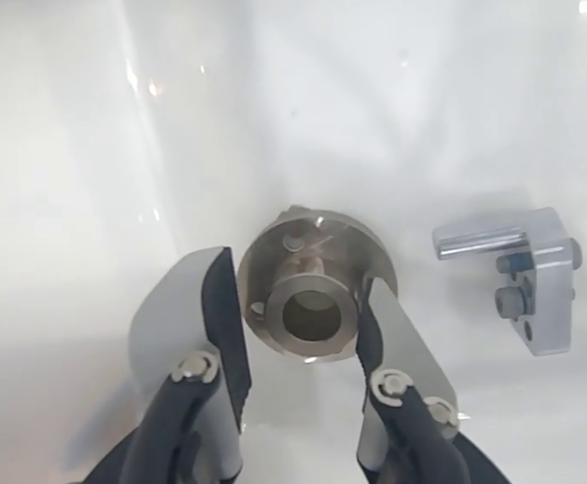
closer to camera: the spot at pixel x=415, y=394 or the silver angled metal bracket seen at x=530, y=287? the spot at pixel x=415, y=394
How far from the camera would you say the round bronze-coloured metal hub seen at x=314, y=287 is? 12.0 cm
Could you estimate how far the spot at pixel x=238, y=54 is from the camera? 12.1 cm
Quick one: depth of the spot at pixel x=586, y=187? 12.3 cm
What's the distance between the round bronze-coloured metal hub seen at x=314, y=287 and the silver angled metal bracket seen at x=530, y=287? 6.0 cm
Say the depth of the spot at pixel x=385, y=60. 11.9 cm
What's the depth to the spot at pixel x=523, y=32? 11.3 cm
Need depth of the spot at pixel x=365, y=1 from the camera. 11.5 cm
